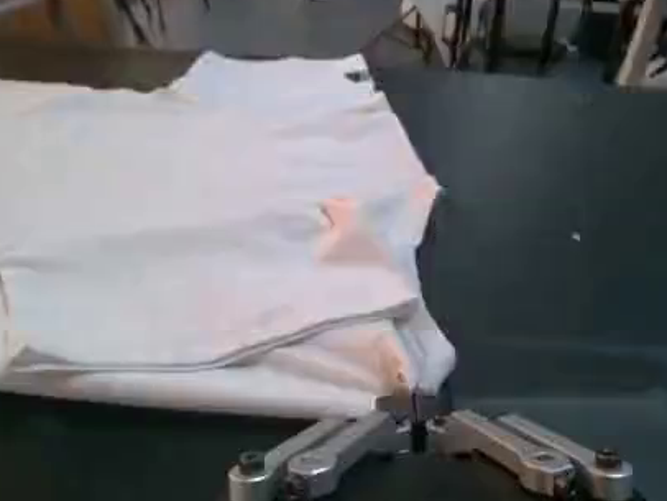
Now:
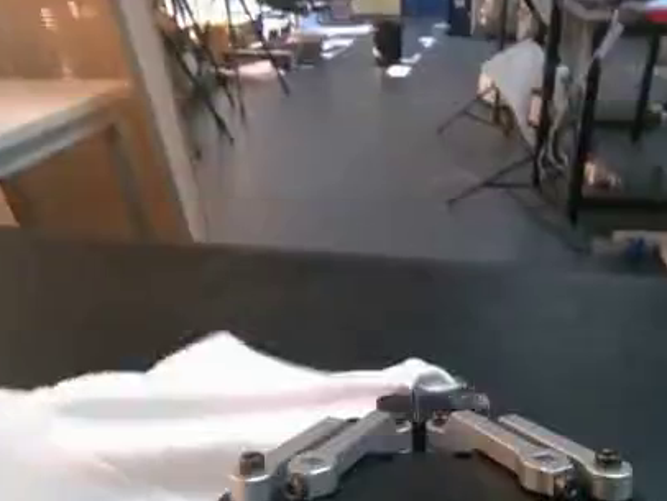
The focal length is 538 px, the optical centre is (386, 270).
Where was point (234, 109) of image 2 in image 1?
[151, 17]
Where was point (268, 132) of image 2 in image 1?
[189, 44]
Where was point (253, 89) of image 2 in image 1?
[171, 0]
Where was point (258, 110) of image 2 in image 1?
[177, 21]
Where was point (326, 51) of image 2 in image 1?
out of view
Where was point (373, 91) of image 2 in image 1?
[297, 10]
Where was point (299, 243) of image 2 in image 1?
hidden
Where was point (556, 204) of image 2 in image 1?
hidden
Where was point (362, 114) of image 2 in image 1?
[285, 31]
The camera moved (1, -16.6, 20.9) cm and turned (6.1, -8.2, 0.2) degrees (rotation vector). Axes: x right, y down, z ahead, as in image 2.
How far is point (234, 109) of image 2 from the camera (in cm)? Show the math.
In image 1: (151, 17)
Lens distortion: small
Corrected for the turn = (151, 17) rotated by (-6.1, 8.2, -0.2) degrees = (245, 95)
Disparity in y = 95 − 109 = -14 px
Pixels from centre = 95 − 270 = -175 px
Depth = (focal length × move down − pixels from centre × move ahead) ÷ disparity = (538 × (-16.6) − (-175) × 20.9) ÷ (-14) = (-8930.8 − (-3657.5)) ÷ (-14) = -5273.3 ÷ (-14) = 376.7 cm
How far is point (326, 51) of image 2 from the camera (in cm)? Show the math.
In image 1: out of view, so can't triangulate
Estimated depth ≈ 551.5 cm
